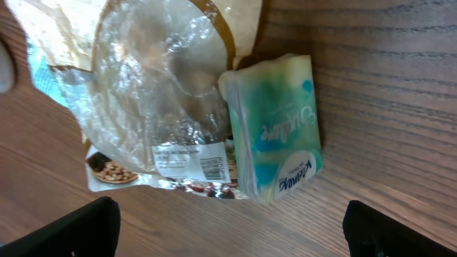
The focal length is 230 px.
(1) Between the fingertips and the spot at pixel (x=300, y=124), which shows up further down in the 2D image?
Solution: the fingertips
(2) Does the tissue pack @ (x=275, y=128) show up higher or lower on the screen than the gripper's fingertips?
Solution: higher
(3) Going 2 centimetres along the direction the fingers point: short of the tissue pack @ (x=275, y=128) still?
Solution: yes
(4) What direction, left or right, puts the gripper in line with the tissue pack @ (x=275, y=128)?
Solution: right
